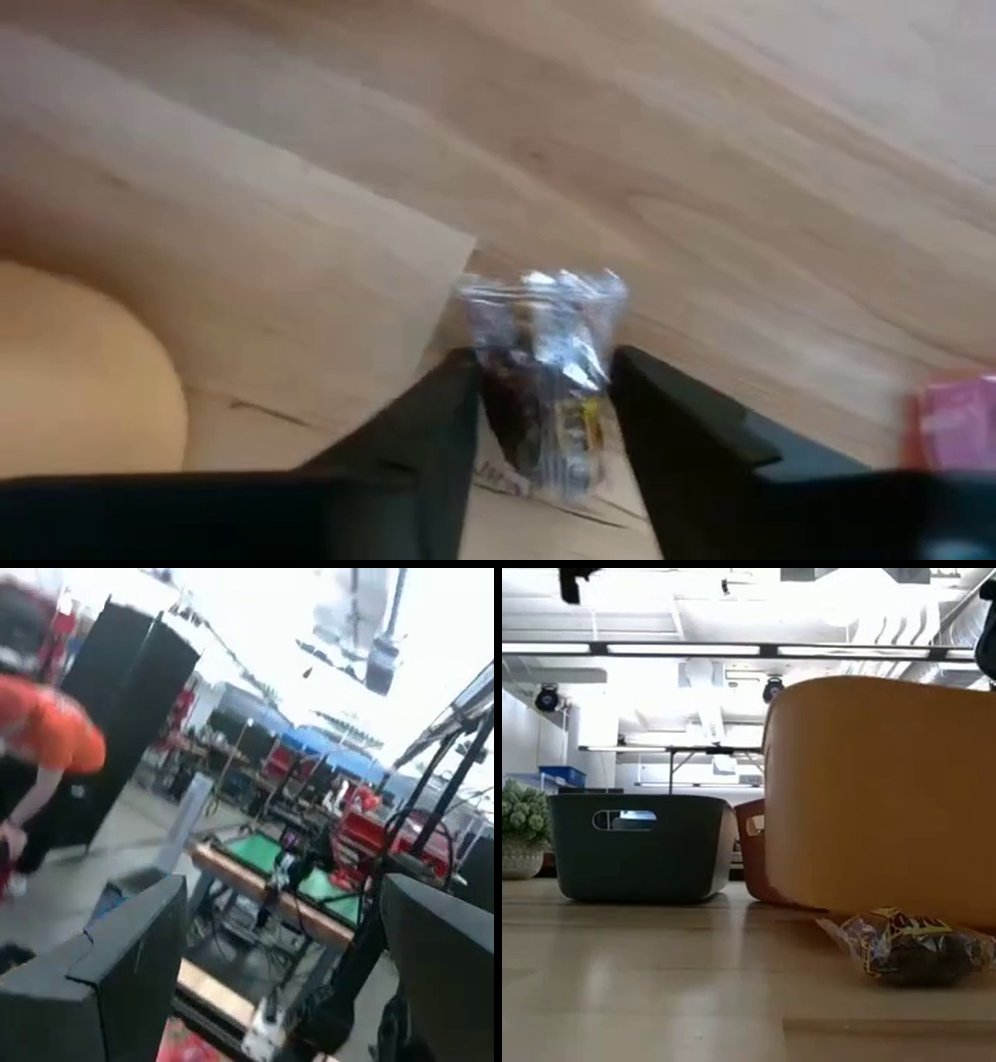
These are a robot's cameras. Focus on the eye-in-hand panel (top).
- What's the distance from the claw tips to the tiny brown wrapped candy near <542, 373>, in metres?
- About 0.014 metres straight-line.
